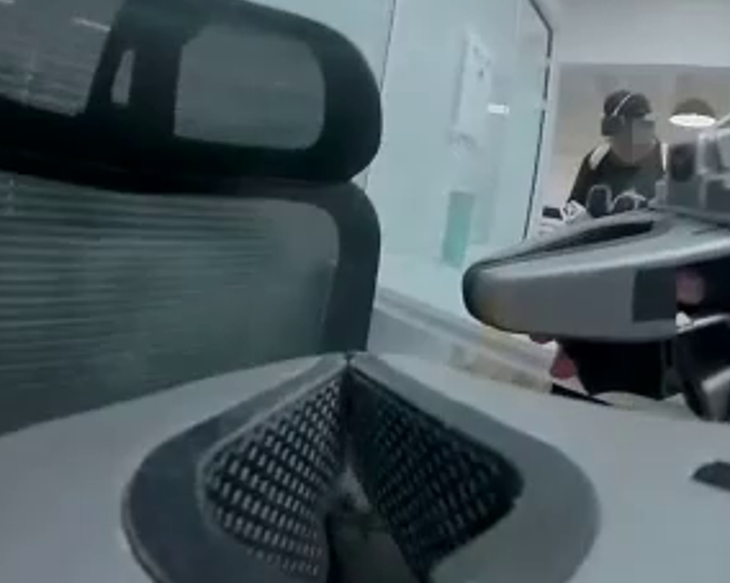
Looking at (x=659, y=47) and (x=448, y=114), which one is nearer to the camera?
(x=448, y=114)

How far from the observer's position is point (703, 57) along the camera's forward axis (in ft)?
5.61

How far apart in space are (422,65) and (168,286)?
117.6cm

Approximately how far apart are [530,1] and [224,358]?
2.56 metres

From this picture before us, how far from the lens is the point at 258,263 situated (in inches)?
13.74

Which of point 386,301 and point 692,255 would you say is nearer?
point 692,255

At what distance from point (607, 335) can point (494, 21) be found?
1.90 m

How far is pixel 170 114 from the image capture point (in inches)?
8.97

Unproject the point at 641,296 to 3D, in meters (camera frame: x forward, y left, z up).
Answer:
(0.121, -0.094, -0.007)

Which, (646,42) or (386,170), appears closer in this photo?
(386,170)

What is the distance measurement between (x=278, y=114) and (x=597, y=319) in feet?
0.84

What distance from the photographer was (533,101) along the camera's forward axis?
2157 millimetres

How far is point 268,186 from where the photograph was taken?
33.3 cm

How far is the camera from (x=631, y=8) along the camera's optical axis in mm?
1873

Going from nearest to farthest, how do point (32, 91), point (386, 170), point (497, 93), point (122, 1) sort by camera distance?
point (32, 91)
point (122, 1)
point (386, 170)
point (497, 93)

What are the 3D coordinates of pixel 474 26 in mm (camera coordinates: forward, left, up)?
(1321, -477, 1067)

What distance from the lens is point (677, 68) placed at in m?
1.85

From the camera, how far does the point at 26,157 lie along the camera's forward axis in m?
0.17

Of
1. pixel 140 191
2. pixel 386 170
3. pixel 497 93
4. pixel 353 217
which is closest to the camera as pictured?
pixel 140 191

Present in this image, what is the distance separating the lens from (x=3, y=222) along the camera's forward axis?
0.18 meters

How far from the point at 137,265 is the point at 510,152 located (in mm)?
2115

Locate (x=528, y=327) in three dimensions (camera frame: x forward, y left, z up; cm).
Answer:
(13.8, -5.8, -1.5)

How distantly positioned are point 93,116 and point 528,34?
243.9cm
